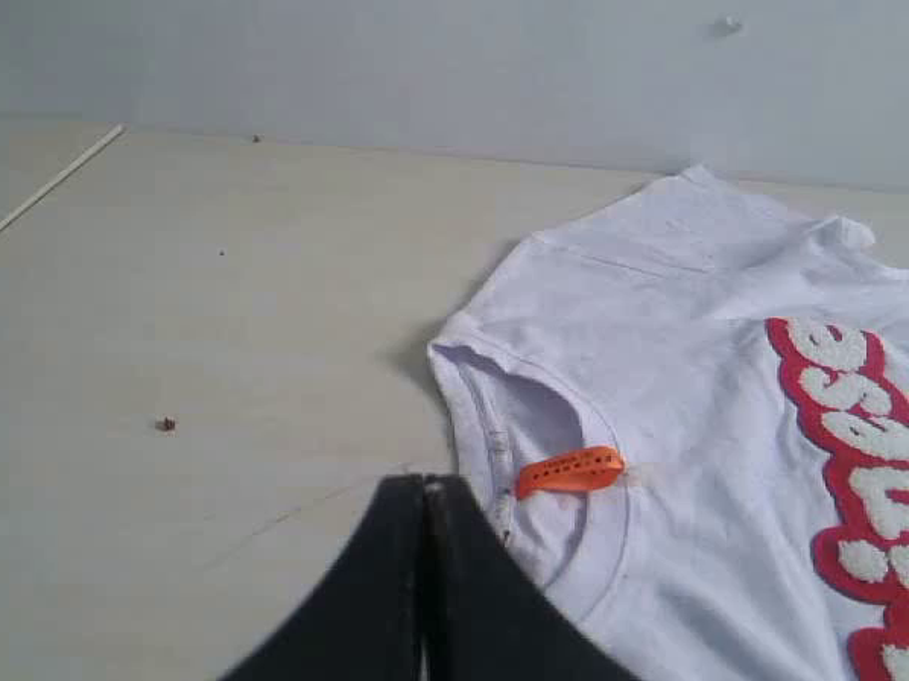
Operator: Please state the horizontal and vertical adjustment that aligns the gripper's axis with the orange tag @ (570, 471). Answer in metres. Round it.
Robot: Move the gripper 0.07 m right and 0.10 m down.
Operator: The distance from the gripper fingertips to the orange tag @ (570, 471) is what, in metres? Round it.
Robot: The orange tag @ (570, 471) is 0.23 m away.
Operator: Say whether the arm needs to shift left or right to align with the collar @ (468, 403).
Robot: It's right for the collar @ (468, 403).
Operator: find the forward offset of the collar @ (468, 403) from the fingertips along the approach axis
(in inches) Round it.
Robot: Roughly 10 in ahead of the tips.
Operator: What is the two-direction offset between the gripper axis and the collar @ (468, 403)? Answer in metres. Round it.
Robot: The alignment correction needed for the collar @ (468, 403) in the end effector's frame is 0.02 m right and 0.10 m down.
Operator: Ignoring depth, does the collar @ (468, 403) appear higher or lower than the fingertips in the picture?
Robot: In the picture, the collar @ (468, 403) appears higher than the fingertips.
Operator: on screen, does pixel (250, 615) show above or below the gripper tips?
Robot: In the photo, pixel (250, 615) is below the gripper tips.
